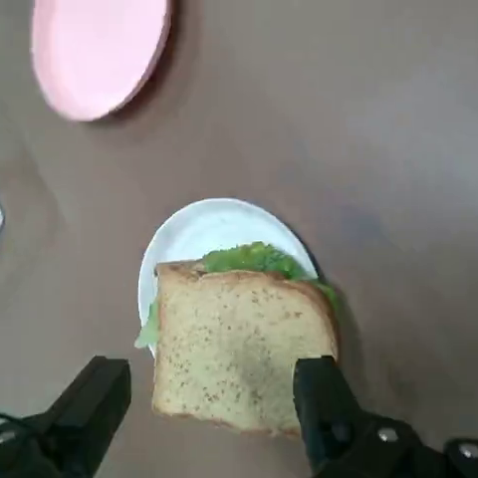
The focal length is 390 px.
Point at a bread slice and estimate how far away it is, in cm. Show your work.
Pixel: (237, 328)
Endpoints: (231, 426), (253, 272)
Apparent size = sqrt((253 - 231)^2 + (426 - 272)^2) = 156 px
Physical size ≈ 10.8 cm
Depth = focal length * physical size / apparent size = 390 * 10.8 / 156 = 27.0 cm
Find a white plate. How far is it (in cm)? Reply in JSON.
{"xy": [219, 223], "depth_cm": 34.2}
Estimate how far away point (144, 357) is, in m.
0.41
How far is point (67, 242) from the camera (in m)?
0.46
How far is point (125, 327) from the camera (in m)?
0.42
